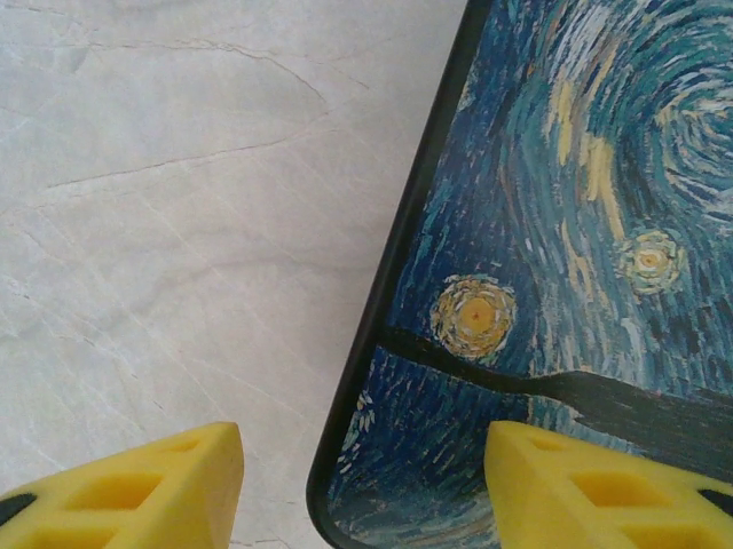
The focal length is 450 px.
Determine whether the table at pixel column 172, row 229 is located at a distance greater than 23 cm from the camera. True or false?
false

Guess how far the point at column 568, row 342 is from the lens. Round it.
9 cm

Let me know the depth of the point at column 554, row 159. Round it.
9 cm

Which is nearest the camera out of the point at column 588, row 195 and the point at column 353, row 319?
the point at column 588, row 195

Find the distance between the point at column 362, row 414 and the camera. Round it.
9 cm

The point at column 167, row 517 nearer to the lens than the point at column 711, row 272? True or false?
true

